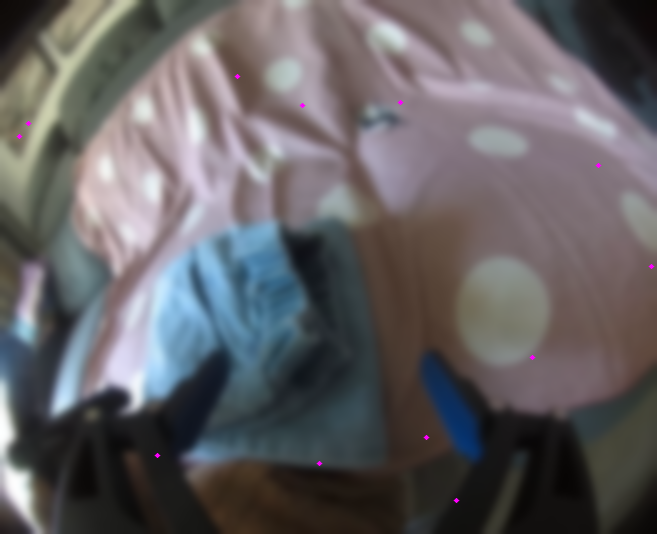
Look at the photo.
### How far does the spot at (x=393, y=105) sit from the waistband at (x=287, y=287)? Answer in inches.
Approximately 14.0 in

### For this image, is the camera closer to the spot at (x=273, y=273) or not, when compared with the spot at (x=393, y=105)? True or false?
True

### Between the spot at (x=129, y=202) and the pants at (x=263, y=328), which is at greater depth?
The spot at (x=129, y=202)

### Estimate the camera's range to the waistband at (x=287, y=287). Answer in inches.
Approximately 5.3 in

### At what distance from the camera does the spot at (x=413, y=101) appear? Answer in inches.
Approximately 12.1 in

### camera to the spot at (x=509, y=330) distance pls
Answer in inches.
Approximately 5.1 in

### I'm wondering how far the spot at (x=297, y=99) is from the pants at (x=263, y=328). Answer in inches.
Approximately 14.8 in

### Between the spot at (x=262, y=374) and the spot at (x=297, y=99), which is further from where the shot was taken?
The spot at (x=297, y=99)

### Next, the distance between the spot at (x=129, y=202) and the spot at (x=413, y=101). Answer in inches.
Approximately 25.5 in

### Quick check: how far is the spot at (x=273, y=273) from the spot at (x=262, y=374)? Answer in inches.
Approximately 2.1 in

